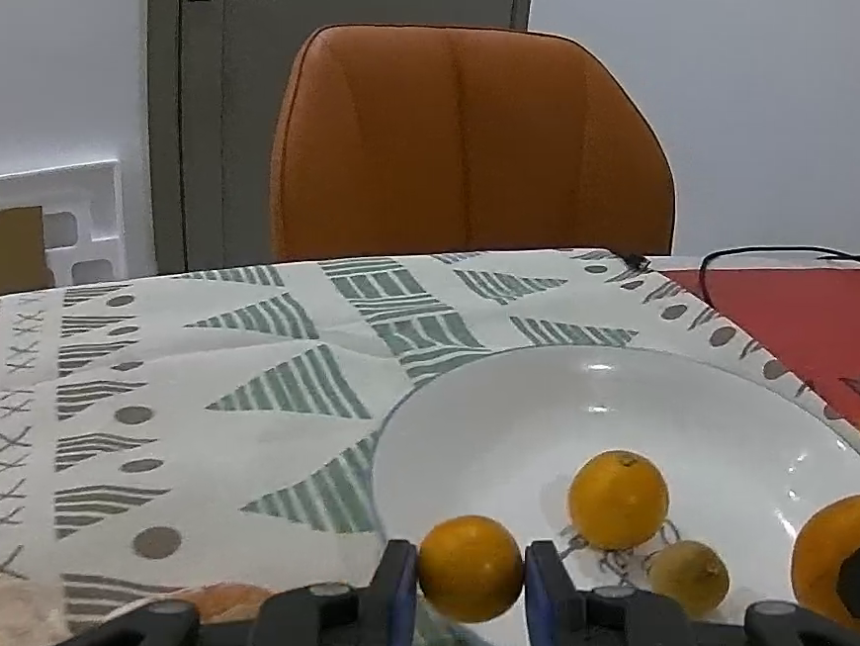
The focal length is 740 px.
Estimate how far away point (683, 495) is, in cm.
30.9
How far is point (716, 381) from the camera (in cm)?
33.6
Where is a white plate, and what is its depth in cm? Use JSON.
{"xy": [494, 439], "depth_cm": 30.9}
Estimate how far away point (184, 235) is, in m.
1.594
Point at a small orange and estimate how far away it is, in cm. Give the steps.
Location: (468, 564)
Opposite edges: (463, 517), (478, 621)
Span in the image = √((478 − 463)² + (621 − 517)²) = 105 px
Physical span ≈ 2.2 cm
Distance = focal length × physical span / span in the image = 740 × 2.2 / 105 = 15.5 cm
